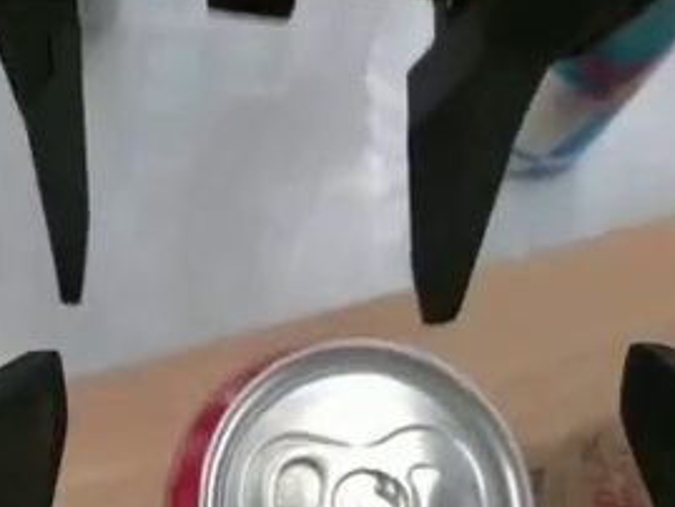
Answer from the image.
- depth of the point at (267, 99): 35.1 cm
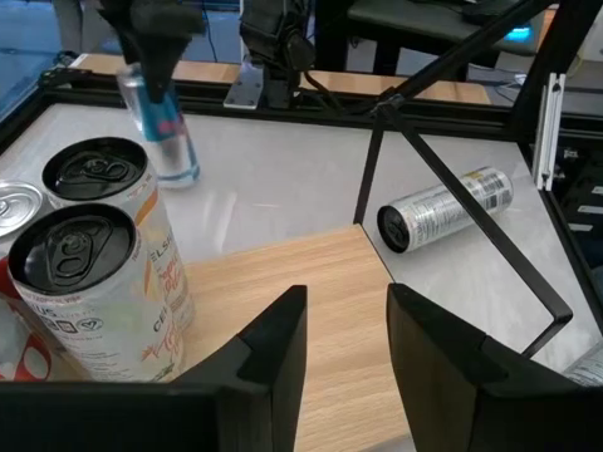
- depth of the point at (133, 111): 42.2 cm
